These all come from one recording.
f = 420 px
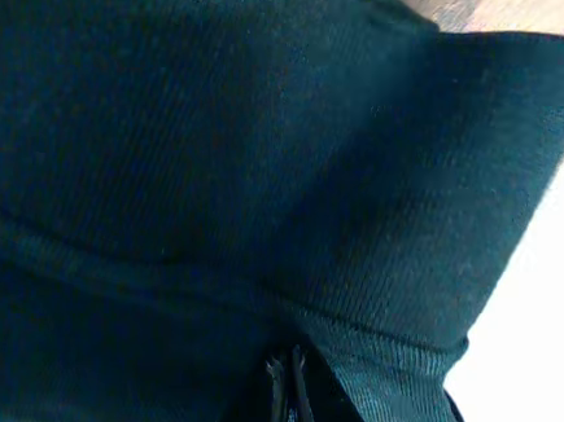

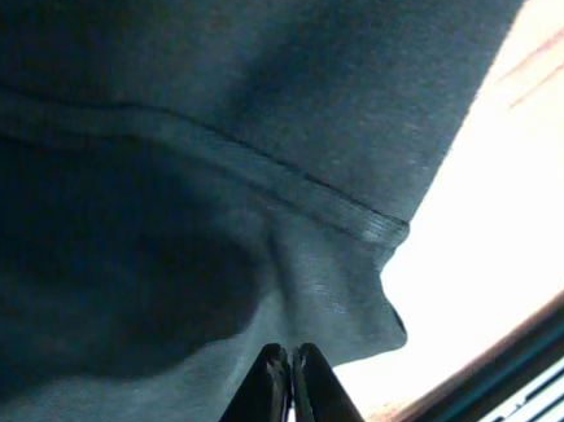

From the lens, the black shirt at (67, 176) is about 10 centimetres away.
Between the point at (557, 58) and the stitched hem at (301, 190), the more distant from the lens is the point at (557, 58).
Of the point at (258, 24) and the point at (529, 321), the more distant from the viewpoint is the point at (529, 321).
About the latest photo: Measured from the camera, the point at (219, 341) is 11 centimetres away.
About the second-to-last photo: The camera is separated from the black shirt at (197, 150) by 10 centimetres.
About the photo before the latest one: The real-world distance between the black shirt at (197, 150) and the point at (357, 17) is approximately 5 centimetres.
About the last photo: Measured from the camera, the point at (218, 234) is 11 centimetres away.
